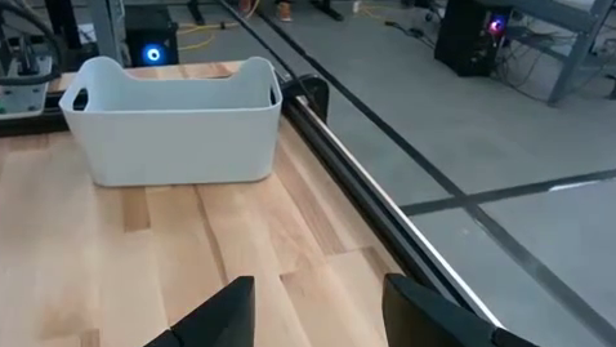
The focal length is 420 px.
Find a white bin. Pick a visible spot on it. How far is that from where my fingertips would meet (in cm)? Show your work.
Where the fingertips would meet: pixel (330, 301), depth ≈ 10.9 cm
White bin: pixel (170, 115), depth ≈ 35.9 cm
Ahead = object depth − fingertip depth = 35.9 − 10.9 = 25.0 cm
Right of the fingertips ≈ -11.3 cm
Down from the fingertips ≈ -11.7 cm
Straight-line distance = √(ahead² + right² + down²) = √(25.0² + (-11.3)² + (-11.7)²) = 29.8 cm
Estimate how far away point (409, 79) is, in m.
3.08
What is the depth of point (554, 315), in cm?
142.5
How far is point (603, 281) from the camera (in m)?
1.56
